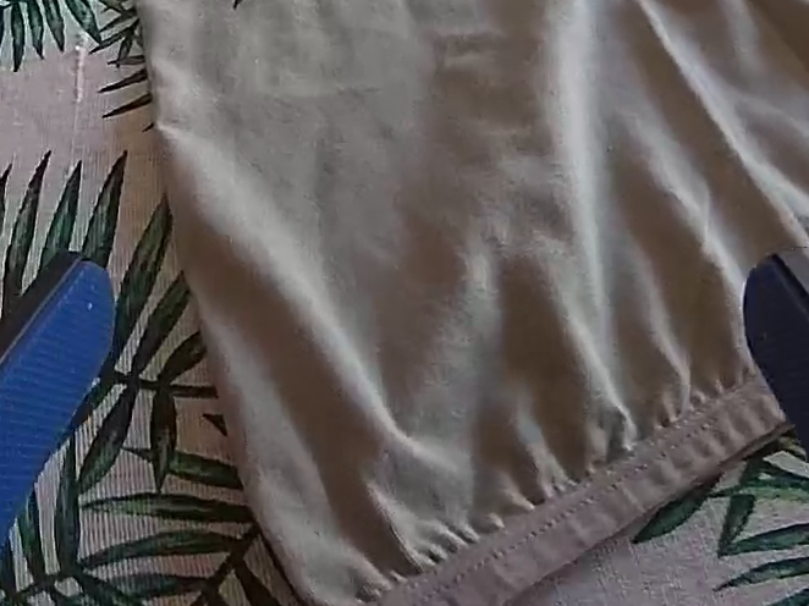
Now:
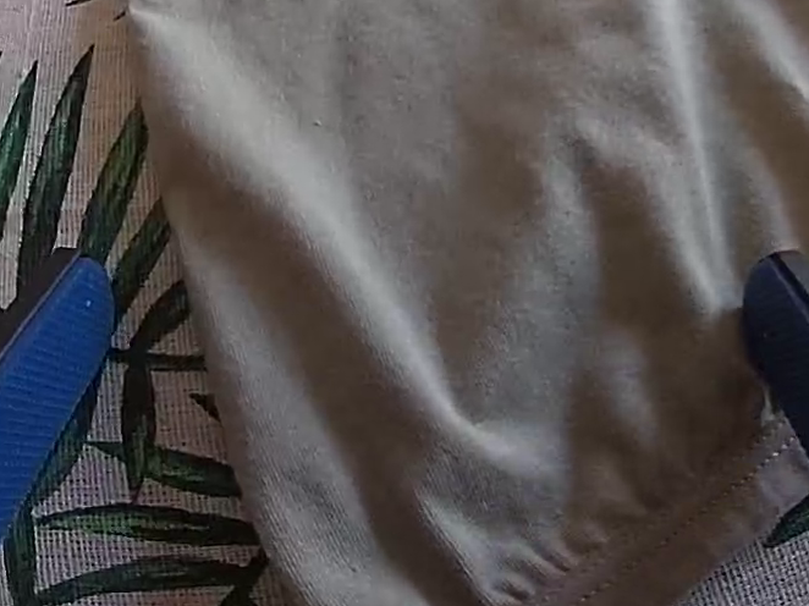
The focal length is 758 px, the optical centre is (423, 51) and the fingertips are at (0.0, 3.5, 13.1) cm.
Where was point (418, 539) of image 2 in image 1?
[363, 514]
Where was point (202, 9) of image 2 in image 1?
[212, 126]
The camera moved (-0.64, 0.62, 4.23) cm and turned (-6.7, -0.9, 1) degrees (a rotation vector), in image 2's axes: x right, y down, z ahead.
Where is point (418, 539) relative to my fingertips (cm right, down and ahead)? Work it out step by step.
Match in image 1: (363, 514)
Lens distortion: too large to triangulate
Estimated depth ≈ 7.9 cm
Right of the camera ≈ -0.1 cm
Down from the camera ≈ 6.0 cm
Offset = (right, down, depth) − fingertips = (-0.1, 6.0, 7.9) − (0.0, 3.5, 13.1) = (-0.1, 2.5, -5.2) cm
Is that point where the fingertips would close? no
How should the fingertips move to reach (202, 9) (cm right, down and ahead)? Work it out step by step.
Match in image 1: (212, 126)
Lens distortion: too large to triangulate
Estimated depth ≈ 14.0 cm
Right of the camera = (x − centre x) × depth ÷ focal length = (202 − 423) × 14.0 ÷ 758 = -4.1 cm
Down from the camera = (y − centre y) × depth ÷ focal length = (9 − 51) × 14.0 ÷ 758 = -0.8 cm
Offset = (right, down, depth) − fingertips = (-4.1, -0.8, 14.0) − (0.0, 3.5, 13.1) = (-4.1, -4.3, 0.9) cm
Is that point where the fingertips would close? no
